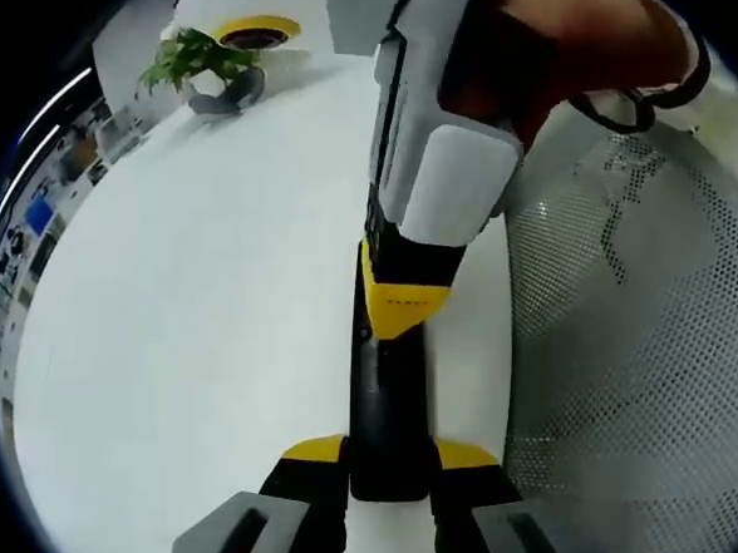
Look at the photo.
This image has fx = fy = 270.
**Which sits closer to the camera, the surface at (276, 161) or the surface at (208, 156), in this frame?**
surface at (276, 161)

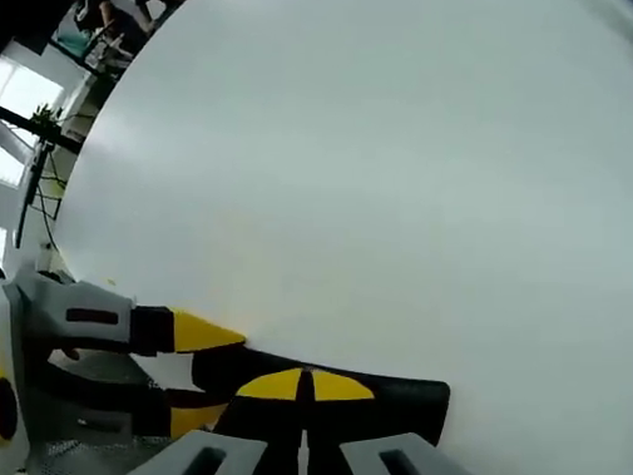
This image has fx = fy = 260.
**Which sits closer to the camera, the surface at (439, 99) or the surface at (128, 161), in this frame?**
surface at (439, 99)

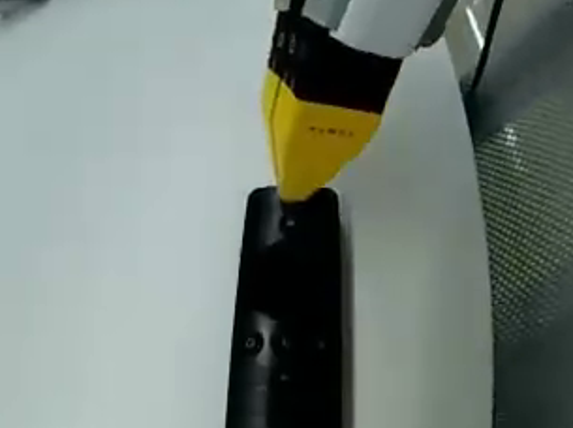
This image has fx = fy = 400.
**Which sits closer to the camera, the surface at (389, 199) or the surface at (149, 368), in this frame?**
surface at (149, 368)

